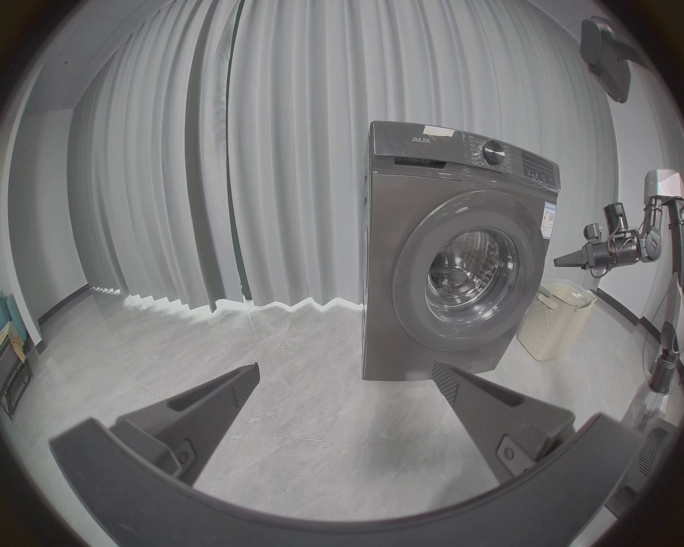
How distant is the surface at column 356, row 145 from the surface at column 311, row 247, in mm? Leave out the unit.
585
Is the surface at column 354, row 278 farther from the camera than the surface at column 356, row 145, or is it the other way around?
surface at column 354, row 278
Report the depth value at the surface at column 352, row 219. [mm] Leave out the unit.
948
